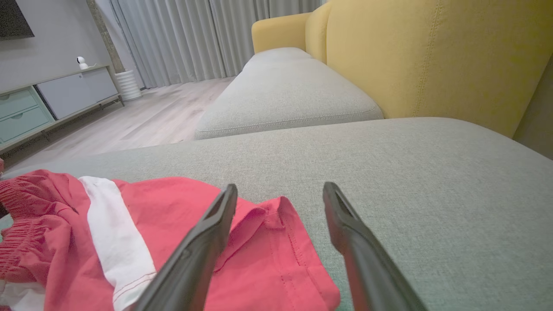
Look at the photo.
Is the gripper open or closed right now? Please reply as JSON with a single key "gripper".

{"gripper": "open"}

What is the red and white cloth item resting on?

It is lying on the grey seat of the sofa.

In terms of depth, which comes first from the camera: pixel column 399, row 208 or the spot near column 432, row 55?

pixel column 399, row 208

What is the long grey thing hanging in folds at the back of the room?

a curtain

